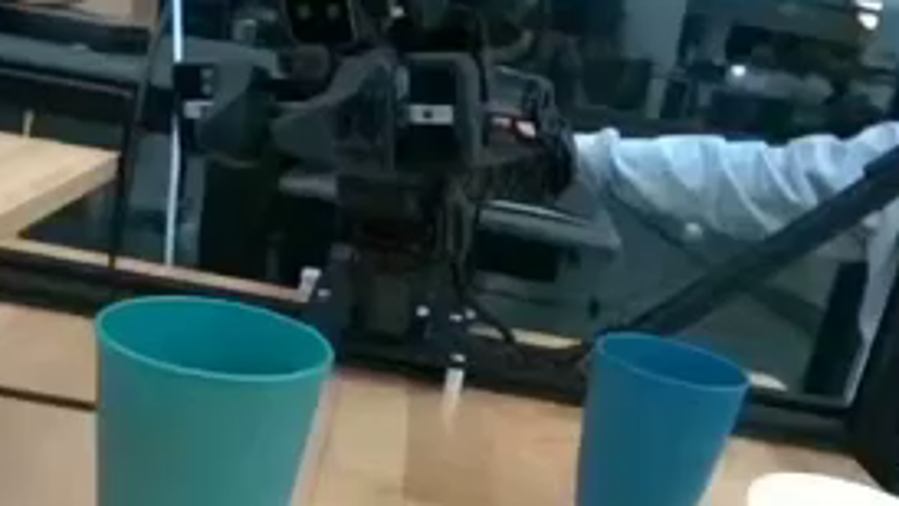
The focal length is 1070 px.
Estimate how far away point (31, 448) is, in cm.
54.6
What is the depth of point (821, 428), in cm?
79.0
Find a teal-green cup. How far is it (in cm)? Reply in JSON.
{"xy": [218, 468], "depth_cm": 36.1}
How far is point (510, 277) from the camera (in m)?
1.155
